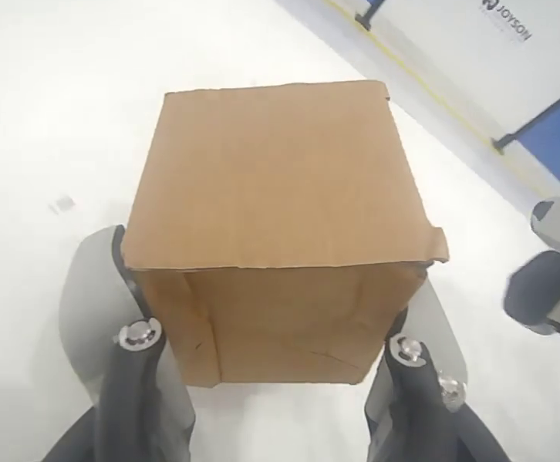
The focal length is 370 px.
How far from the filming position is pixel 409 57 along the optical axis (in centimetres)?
281.5

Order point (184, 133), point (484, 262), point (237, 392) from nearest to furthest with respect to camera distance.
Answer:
point (184, 133), point (237, 392), point (484, 262)

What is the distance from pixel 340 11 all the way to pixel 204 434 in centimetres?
294.9

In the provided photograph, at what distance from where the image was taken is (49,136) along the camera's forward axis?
19.9cm

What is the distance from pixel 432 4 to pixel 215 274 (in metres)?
3.079

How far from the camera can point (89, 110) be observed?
0.728 feet

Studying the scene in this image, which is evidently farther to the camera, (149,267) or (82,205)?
(82,205)

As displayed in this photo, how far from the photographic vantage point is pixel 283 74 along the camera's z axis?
37.0 centimetres

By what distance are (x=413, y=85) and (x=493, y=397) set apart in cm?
275.8

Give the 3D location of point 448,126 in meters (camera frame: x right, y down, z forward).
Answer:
(1.177, -0.726, 2.627)

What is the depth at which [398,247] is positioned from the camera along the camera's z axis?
3.36 inches

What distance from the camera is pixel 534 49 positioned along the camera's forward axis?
2503 millimetres

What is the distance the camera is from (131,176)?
0.214m

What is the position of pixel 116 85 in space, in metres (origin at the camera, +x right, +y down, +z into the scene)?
(-0.106, -0.095, 0.245)

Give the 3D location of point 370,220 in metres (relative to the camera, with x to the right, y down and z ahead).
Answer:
(0.022, -0.002, 0.090)

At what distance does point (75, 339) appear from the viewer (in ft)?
0.285

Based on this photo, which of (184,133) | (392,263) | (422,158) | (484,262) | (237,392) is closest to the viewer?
(392,263)

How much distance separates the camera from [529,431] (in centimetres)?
29.3

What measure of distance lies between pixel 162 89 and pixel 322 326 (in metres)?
0.226

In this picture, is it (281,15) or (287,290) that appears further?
(281,15)

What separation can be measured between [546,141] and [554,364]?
316.5cm

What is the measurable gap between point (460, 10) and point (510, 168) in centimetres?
122.7
